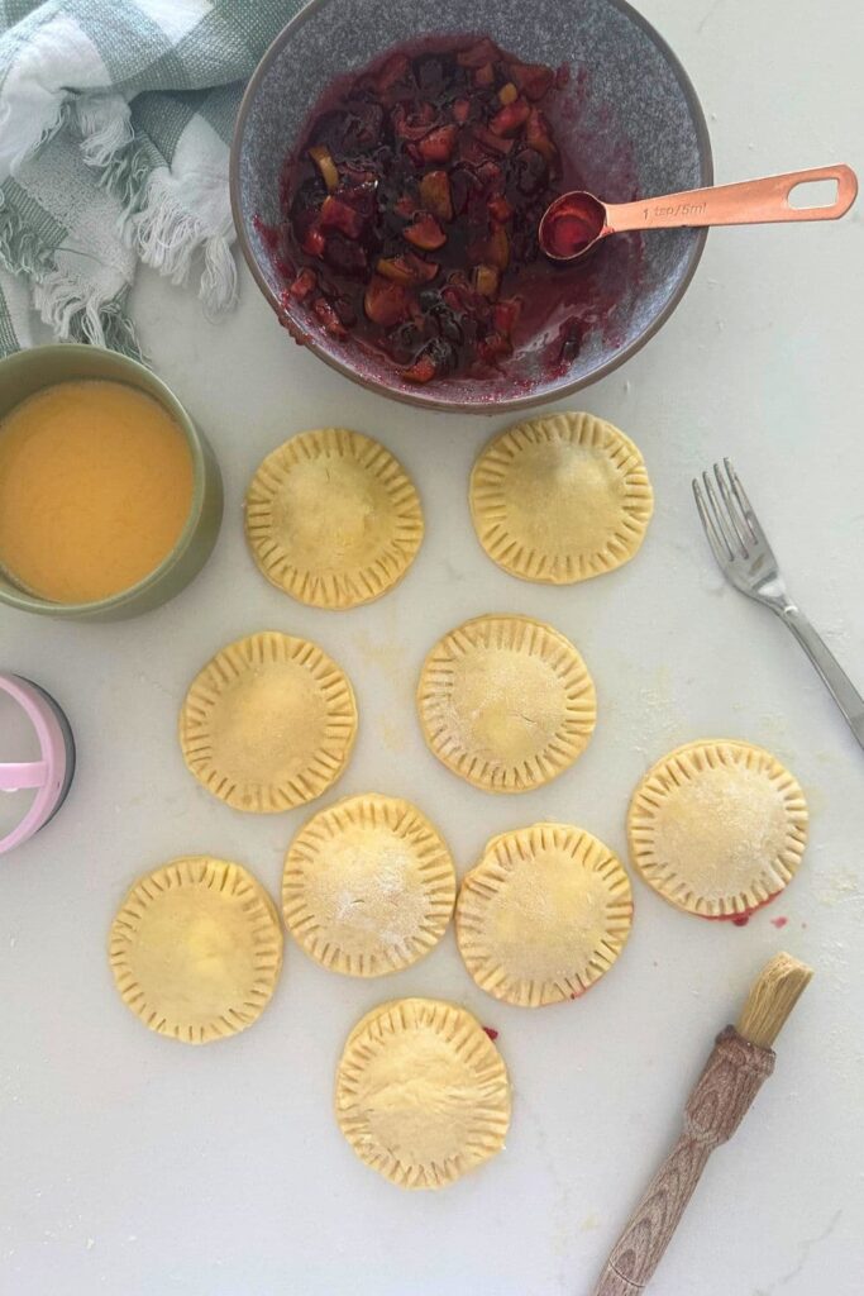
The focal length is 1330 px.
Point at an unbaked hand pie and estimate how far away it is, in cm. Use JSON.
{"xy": [196, 949], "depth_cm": 57.9}
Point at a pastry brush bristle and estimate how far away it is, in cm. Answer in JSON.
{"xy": [772, 1000], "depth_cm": 56.2}
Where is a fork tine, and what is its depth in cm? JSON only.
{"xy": [733, 510], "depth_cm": 57.5}
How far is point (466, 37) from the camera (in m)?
0.538
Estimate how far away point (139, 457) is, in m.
0.551
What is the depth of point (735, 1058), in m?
0.564
